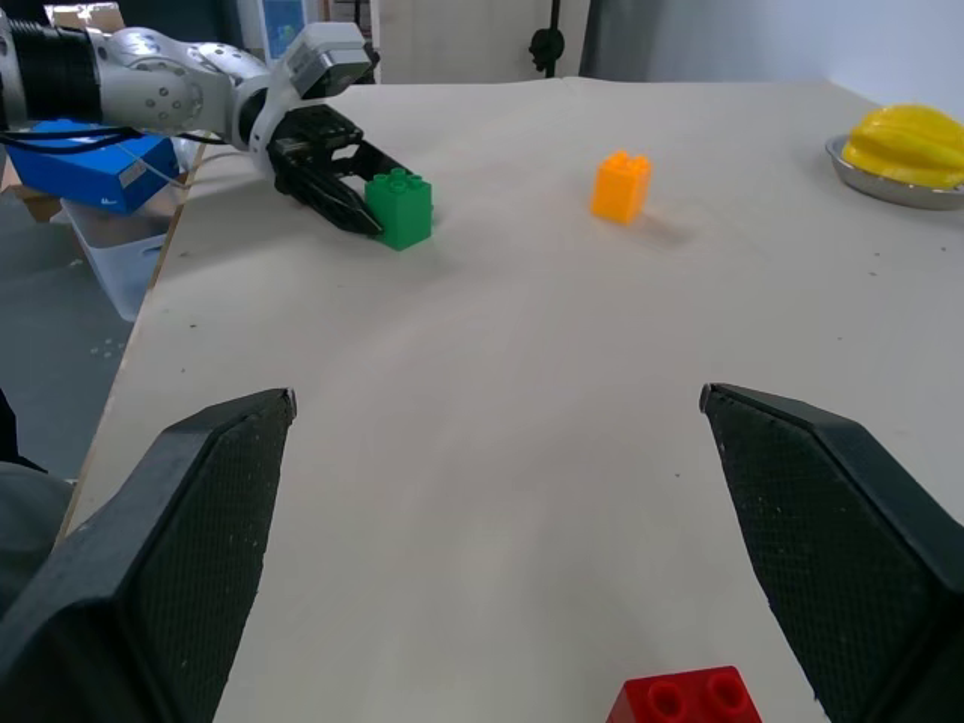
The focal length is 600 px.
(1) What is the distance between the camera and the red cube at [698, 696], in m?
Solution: 0.149 m
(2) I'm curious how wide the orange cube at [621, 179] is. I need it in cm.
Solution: 3.8 cm
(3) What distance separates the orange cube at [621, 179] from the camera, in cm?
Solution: 42.9 cm
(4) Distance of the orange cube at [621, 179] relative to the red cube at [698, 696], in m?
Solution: 0.357 m
